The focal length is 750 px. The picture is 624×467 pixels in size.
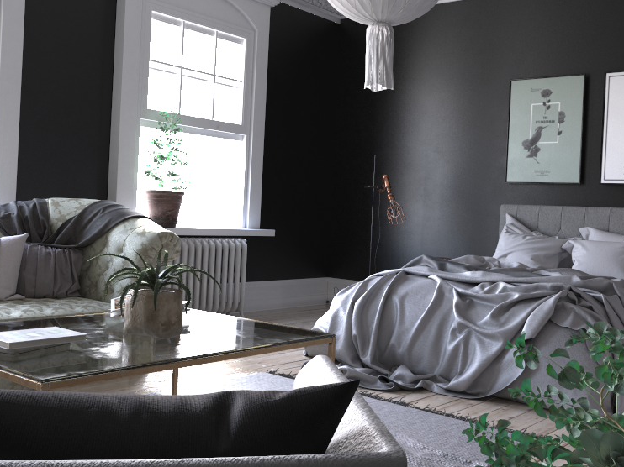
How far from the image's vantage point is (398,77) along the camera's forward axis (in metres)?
8.59

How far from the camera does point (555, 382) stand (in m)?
4.35

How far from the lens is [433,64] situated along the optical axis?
8.29 m

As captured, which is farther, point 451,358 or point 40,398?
point 451,358

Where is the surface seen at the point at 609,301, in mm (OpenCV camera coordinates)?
(1903, 438, 4738)

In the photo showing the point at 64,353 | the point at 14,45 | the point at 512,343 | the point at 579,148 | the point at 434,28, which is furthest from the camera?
the point at 434,28

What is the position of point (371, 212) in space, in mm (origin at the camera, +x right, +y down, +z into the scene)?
(704, -245, 8821)

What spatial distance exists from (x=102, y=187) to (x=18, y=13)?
5.31 feet

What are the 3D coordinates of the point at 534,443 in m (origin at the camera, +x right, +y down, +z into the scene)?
(0.41, 0.39, 1.37)

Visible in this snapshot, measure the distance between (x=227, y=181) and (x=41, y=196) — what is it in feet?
7.71

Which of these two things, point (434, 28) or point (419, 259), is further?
point (434, 28)

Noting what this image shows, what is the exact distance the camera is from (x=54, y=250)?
521cm

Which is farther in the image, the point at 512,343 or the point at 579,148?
the point at 579,148

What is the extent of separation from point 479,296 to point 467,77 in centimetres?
377

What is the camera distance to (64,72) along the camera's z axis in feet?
20.8

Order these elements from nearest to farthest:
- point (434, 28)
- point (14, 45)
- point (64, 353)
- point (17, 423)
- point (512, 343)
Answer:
point (17, 423), point (64, 353), point (512, 343), point (14, 45), point (434, 28)

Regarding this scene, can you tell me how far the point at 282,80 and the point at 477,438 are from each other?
734 centimetres

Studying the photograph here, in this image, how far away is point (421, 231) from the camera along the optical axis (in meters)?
8.37

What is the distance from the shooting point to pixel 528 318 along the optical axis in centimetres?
462

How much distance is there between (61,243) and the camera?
5326 millimetres

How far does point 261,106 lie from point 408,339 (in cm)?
377

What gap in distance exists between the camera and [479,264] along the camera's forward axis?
20.5 ft

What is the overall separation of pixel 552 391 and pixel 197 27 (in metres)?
6.58
